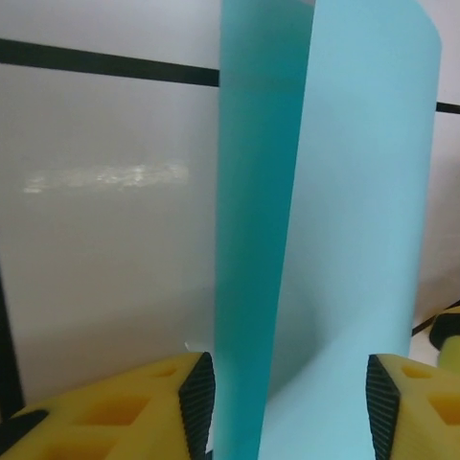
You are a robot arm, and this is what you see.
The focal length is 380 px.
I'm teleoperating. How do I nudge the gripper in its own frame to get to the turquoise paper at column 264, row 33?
0.7 cm to the left / 7.5 cm up / 4.0 cm forward

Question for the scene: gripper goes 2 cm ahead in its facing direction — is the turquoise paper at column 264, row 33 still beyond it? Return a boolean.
true

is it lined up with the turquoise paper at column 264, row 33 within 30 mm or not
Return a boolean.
false

